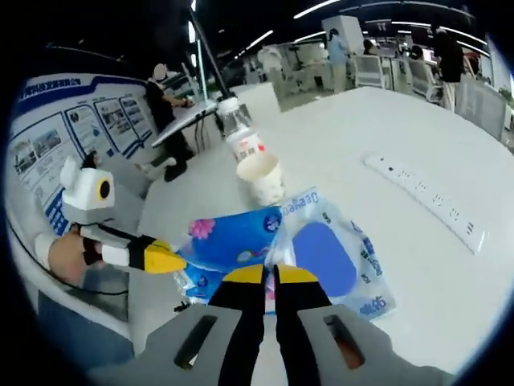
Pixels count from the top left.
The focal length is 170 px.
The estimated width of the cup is 5 cm.
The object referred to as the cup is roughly 9 cm long.
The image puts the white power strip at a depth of 23 cm.
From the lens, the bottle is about 26 cm away.
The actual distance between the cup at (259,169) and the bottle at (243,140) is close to 6 cm.
